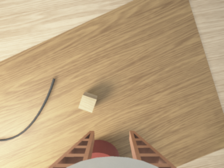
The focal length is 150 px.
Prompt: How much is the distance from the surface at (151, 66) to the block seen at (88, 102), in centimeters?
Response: ~15.7 cm

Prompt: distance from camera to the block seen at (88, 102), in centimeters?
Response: ~29.8 cm

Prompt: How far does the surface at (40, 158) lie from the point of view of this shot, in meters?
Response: ~0.350 m

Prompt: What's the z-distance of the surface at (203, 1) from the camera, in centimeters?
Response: ~30.0 cm

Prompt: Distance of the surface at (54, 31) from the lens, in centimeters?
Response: ~30.1 cm

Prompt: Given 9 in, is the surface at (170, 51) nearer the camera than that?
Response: no

